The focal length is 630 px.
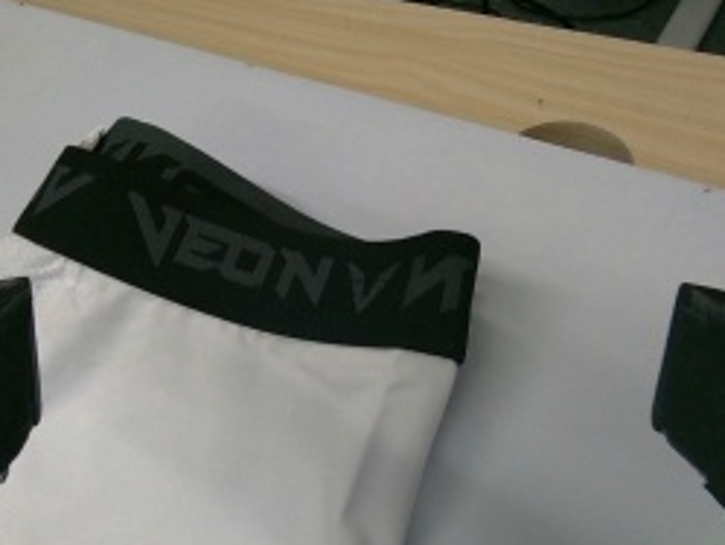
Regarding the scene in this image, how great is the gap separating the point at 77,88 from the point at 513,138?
221mm

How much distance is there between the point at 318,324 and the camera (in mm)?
183

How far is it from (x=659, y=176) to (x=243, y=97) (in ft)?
0.57

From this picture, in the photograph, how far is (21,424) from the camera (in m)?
0.07

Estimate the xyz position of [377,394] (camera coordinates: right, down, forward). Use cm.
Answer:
(0.3, 3.3, 17.5)

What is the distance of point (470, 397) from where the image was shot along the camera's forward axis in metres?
0.18

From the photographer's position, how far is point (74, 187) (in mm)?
196

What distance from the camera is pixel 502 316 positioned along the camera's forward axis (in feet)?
0.65

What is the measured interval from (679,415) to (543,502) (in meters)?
0.09

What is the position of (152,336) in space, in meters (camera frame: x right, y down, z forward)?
(-0.066, 0.020, 0.194)

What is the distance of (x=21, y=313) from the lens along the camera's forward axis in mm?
74

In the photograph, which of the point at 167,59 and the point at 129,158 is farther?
the point at 167,59

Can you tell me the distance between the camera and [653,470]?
168 mm

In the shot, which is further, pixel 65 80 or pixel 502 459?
pixel 65 80

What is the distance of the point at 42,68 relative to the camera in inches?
13.03

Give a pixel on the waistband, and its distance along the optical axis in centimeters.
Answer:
(248, 257), 19.2 centimeters

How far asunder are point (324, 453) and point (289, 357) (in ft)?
0.10

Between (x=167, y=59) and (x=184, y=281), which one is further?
(x=167, y=59)
